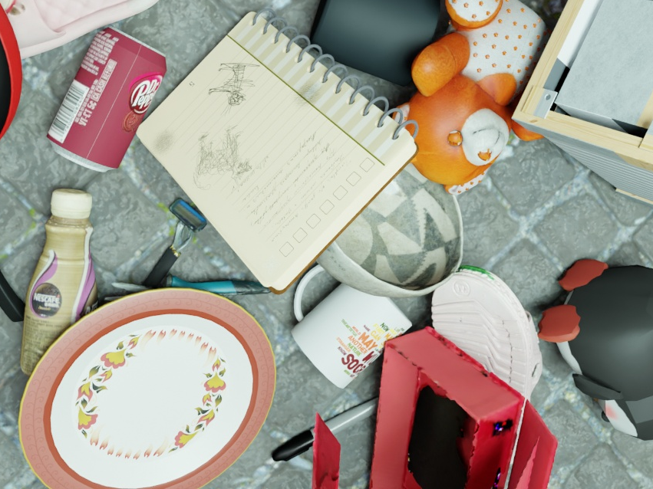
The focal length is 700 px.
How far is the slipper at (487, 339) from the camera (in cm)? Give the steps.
Edges: (434, 290), (541, 372)
Real span parallel to the image plane ≈ 13.4 cm
Apparent span = √((541 − 434)² + (372 − 290)²) = 135 px
Depth = focal length × real span / apparent span = 700 × 13.4 / 135 = 69.5 cm
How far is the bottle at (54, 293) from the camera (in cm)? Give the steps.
Edges: (78, 189), (30, 374)
Real span parallel to the image plane ≈ 16.9 cm
Apparent span = √((78 − 30)² + (374 − 189)²) = 191 px
Depth = focal length × real span / apparent span = 700 × 16.9 / 191 = 61.9 cm
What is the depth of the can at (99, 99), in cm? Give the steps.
Edges: (137, 40), (76, 163)
Real span parallel to the image plane ≈ 11.7 cm
Apparent span = √((137 − 76)² + (163 − 40)²) = 137 px
Depth = focal length × real span / apparent span = 700 × 11.7 / 137 = 59.8 cm
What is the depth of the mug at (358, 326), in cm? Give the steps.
Edges: (302, 277), (377, 358)
Real span parallel to the image plane ≈ 10.6 cm
Apparent span = √((377 − 302)² + (358 − 277)²) = 110 px
Depth = focal length × real span / apparent span = 700 × 10.6 / 110 = 67.5 cm
